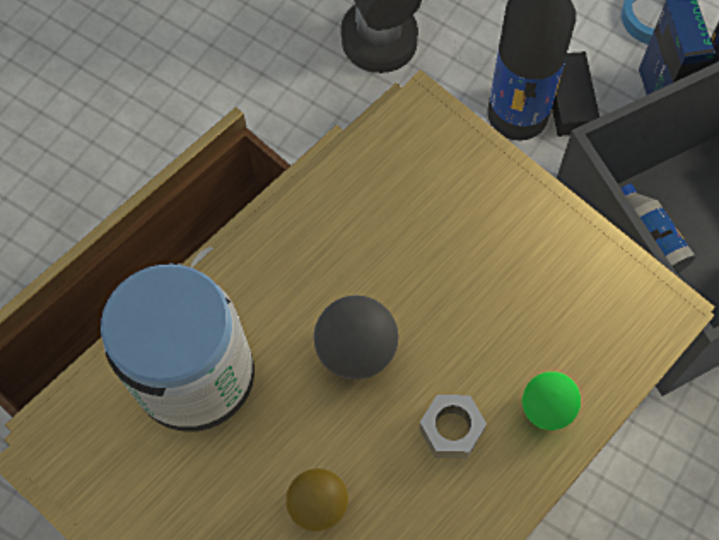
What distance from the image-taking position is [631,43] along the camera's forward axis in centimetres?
156.0

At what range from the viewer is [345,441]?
721 mm

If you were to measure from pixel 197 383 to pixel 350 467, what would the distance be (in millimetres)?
131

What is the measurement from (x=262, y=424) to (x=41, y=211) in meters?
0.839

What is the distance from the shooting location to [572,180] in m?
1.315

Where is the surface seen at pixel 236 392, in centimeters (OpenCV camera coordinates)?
(-7.8, 7.9, 69.7)

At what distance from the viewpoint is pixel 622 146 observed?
1346 millimetres

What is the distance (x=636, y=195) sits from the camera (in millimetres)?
1405

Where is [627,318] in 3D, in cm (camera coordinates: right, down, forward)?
(19.2, 3.5, 75.1)

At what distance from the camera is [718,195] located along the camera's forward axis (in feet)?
4.781

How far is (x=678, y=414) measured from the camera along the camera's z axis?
1.340 meters

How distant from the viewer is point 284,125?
151.3 cm

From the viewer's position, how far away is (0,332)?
43.42 inches

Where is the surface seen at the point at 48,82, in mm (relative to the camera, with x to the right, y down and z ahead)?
(-426, -257, 1544)
